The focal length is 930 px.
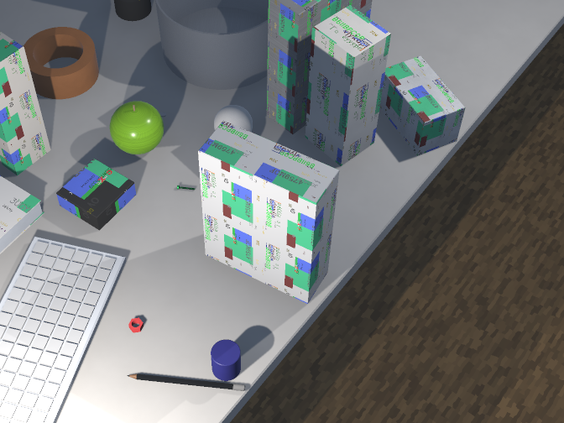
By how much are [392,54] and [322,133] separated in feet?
0.806

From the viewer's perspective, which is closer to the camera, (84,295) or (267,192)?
(267,192)

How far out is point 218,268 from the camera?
4.053ft

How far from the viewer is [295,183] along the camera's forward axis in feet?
3.454

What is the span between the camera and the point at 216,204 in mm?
1143

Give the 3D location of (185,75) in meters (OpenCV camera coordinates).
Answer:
(-0.151, -0.211, 1.439)

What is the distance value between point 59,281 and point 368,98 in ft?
1.588

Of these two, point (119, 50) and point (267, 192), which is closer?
point (267, 192)

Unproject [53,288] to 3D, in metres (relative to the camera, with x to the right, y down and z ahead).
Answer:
(-0.294, 0.099, 1.190)

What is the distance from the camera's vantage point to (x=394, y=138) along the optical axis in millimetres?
1386

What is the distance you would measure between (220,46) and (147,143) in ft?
0.609

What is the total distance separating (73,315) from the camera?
3.823 feet

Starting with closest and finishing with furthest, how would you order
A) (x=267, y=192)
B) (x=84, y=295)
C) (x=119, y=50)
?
(x=267, y=192)
(x=84, y=295)
(x=119, y=50)

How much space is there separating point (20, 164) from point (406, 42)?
25.39 inches

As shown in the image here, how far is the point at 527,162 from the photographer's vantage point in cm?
233.0

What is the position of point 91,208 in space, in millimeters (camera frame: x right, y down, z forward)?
(-258, -4, 1253)

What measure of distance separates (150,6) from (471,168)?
3.489ft

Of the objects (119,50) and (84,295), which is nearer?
(84,295)

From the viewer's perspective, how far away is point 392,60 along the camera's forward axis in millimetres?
1488

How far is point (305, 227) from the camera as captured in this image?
42.53 inches

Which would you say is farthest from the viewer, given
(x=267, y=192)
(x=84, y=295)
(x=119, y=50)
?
(x=119, y=50)

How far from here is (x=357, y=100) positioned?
125.7 cm

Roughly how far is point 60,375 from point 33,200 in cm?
26.9
